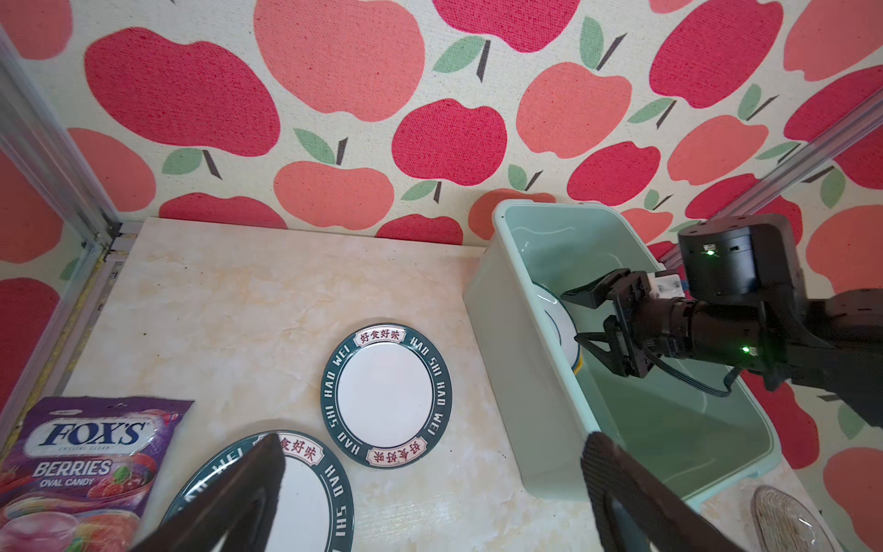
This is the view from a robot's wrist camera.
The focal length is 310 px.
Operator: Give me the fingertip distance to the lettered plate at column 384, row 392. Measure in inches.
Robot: 14.3 in
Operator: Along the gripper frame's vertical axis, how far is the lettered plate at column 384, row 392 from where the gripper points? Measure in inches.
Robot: 9.8 in down
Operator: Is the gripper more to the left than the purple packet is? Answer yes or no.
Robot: no
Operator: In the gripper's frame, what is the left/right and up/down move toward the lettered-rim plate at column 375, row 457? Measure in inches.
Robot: 2.7 in to the left and 10.7 in down
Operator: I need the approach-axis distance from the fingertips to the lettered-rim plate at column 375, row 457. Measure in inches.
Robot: 7.1 in
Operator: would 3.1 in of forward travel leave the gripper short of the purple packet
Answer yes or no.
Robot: yes
